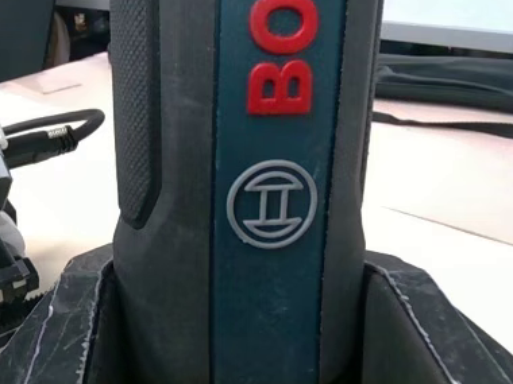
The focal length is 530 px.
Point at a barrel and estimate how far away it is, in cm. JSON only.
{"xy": [249, 109], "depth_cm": 6.3}
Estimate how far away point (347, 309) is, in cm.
7.5
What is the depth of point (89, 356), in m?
0.062
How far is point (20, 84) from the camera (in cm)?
75.6
